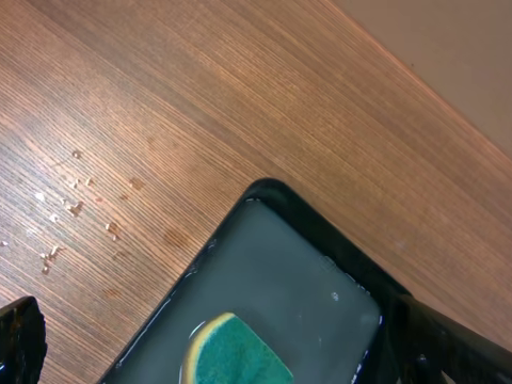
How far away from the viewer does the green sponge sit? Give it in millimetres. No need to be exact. 263
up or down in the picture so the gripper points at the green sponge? down
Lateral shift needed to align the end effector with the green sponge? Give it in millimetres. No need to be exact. 10 to the right
